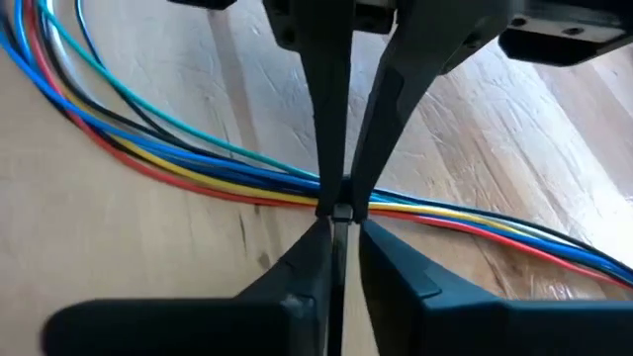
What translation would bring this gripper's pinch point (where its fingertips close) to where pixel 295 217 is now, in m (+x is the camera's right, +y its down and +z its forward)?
(-0.019, -0.003, 0.019)

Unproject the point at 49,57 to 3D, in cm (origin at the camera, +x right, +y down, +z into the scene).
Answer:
(-11.4, -5.2, 13.5)

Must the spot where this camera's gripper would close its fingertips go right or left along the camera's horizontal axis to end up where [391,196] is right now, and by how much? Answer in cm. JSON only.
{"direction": "right", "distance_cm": 2.2}

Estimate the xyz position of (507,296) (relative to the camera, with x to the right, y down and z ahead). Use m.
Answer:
(0.079, 0.048, 0.131)

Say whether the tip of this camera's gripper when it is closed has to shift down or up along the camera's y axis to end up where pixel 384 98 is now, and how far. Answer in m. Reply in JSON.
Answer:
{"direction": "up", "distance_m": 0.044}

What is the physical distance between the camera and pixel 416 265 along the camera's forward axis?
2.80 inches

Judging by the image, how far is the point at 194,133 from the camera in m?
0.133

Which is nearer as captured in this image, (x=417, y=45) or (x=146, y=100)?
(x=417, y=45)

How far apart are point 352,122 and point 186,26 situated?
0.093m

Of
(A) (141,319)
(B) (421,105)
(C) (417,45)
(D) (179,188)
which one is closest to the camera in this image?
(A) (141,319)

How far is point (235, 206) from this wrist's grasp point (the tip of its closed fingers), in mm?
46

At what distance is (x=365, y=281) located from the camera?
94 millimetres

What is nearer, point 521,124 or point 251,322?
point 251,322

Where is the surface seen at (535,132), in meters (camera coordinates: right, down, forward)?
(0.116, -0.025, 0.168)

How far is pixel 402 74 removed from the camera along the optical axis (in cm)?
9.9

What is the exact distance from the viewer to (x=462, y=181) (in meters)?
0.148

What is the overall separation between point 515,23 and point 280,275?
12.0 centimetres

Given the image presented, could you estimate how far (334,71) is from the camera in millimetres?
101

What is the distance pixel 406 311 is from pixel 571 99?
18.8cm

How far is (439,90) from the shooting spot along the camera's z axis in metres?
0.167

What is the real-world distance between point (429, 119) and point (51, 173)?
0.532ft

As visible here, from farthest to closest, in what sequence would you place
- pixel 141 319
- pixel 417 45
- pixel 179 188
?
pixel 179 188
pixel 417 45
pixel 141 319

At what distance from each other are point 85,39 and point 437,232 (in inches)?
6.97

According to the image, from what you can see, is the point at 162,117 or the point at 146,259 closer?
the point at 146,259

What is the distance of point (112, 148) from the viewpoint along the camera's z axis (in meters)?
0.125

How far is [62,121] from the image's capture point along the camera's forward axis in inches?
4.97

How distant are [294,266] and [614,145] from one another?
0.661 ft
